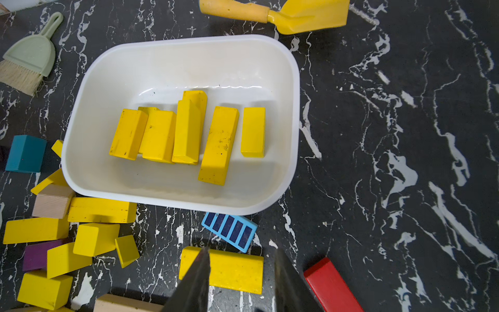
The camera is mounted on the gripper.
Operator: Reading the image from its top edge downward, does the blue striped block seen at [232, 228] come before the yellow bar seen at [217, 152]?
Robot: No.
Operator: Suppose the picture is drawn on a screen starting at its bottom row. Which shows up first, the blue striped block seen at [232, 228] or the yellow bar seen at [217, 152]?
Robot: The blue striped block.
